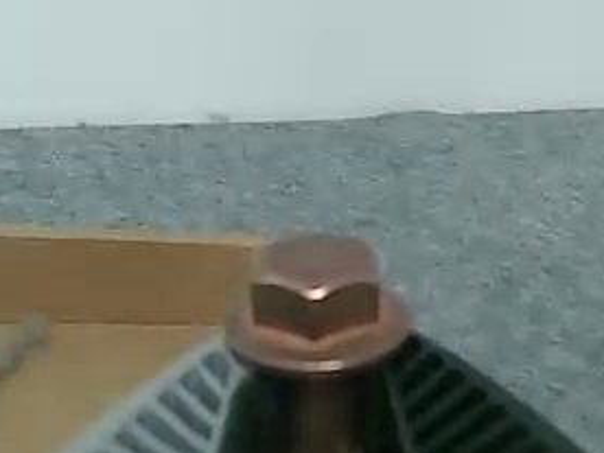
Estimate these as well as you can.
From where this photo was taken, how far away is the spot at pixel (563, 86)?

Its depth is about 25.5 inches.

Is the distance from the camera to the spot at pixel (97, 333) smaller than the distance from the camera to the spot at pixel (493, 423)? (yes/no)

No.

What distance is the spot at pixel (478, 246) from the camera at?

Roughly 18.6 inches.

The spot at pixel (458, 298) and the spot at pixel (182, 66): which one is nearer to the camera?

Going with the spot at pixel (458, 298).

